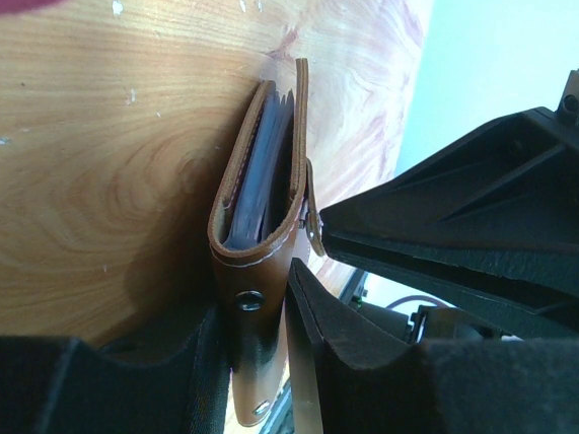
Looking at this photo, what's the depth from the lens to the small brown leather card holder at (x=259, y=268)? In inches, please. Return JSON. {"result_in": 3.7}
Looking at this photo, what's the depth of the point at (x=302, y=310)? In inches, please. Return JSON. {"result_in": 3.9}
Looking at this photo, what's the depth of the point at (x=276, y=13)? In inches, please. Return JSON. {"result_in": 5.3}
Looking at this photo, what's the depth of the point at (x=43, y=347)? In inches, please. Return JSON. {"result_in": 1.3}
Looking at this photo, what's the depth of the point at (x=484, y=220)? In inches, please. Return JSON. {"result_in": 5.6}
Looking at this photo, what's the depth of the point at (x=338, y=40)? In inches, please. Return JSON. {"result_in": 8.1}
